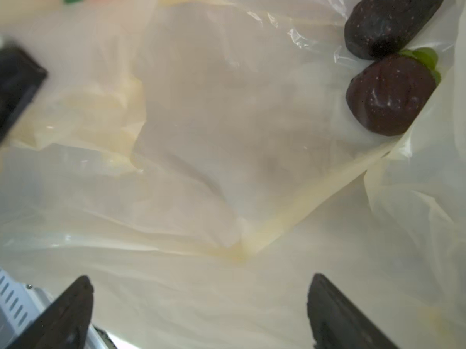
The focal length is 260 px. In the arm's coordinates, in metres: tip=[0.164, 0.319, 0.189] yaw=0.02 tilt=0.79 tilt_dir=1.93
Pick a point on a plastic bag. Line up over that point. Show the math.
Plastic bag: at (237, 135)
Spot straight below the gripper: (256, 243)
Offset right in the image ≈ -0.013 m
Offset up in the image ≈ 0.100 m
Image right, in the arm's axes = (cos(yaw), sin(yaw)) = (cos(0.02), sin(0.02)) = (1.000, 0.020)
Image up, in the arm's axes = (-sin(yaw), cos(yaw)) = (-0.020, 1.000)
Move = offset right × image right + offset up × image up = -0.013 × (1.000, 0.020) + 0.100 × (-0.020, 1.000) = (-0.015, 0.100) m
New position = tip + move = (0.164, 0.319) + (-0.015, 0.100) = (0.149, 0.419) m
Distance to move = √((-0.015)² + 0.100²) = 0.101 m
Lined up before the move (within 0.02 m)? 0.101 ≥ 0.02, so no
